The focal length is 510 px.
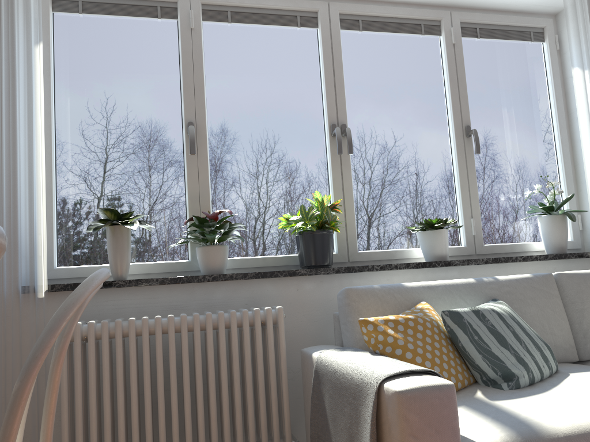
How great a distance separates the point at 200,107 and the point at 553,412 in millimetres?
2015

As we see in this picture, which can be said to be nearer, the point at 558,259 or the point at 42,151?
the point at 42,151

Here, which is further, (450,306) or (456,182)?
(456,182)

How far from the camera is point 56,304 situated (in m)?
2.12

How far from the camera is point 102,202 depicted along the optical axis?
2.46 metres

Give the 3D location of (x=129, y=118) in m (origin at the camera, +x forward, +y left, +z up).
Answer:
(2.54, 0.82, 0.55)

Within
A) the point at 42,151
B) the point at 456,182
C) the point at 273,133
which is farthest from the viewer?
the point at 456,182

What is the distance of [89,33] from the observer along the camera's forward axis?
254 cm

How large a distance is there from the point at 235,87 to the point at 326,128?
1.74 ft

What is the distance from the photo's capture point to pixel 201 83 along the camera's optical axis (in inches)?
103

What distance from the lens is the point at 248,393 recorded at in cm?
205

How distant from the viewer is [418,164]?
290 centimetres

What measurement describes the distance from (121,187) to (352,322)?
1.29 m

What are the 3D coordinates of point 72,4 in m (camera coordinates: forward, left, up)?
(2.52, 1.10, 1.11)

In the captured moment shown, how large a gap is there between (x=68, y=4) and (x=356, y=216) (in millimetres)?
1802

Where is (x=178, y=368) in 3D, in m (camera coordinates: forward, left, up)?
(2.21, 0.50, -0.60)

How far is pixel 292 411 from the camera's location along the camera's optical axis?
2.30 meters

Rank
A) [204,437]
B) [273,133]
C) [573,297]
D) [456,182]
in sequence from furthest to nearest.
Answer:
[456,182], [273,133], [573,297], [204,437]

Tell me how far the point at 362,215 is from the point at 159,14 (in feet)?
4.88

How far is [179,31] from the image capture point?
2.62m

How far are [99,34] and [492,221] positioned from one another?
92.6 inches

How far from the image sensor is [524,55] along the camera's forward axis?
317 centimetres

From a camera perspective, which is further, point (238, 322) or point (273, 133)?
point (273, 133)
